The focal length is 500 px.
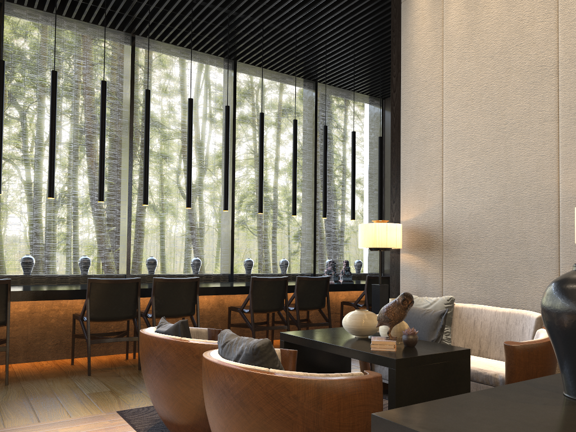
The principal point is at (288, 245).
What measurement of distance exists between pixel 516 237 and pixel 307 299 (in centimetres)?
257

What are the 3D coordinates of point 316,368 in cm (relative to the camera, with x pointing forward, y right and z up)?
(338, 19, -83)

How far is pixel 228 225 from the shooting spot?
731 centimetres

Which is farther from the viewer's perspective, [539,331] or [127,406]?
[127,406]

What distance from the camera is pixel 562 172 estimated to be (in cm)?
332

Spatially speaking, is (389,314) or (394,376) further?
(389,314)

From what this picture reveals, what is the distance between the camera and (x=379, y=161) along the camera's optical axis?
7.34m

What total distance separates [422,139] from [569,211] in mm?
1444

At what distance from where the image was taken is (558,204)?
3.34m

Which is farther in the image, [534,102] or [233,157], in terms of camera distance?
[233,157]

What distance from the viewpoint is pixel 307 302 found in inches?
221

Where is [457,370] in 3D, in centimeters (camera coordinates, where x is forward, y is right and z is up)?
(267, 91, -67)

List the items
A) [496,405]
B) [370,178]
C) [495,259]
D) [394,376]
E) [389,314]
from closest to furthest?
[496,405] < [394,376] < [389,314] < [495,259] < [370,178]

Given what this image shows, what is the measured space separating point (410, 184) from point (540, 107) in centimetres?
125

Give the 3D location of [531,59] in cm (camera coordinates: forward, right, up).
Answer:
(352, 172, 132)

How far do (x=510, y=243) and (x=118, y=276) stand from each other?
475 centimetres

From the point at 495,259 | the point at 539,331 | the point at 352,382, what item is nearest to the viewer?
the point at 352,382

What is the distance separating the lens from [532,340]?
110 inches

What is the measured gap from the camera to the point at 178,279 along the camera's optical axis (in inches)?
184

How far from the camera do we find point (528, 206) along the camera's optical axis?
3.51 metres

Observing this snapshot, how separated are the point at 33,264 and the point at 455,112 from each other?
16.3 feet

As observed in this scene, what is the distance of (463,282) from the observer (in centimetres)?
395

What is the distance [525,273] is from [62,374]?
378 cm
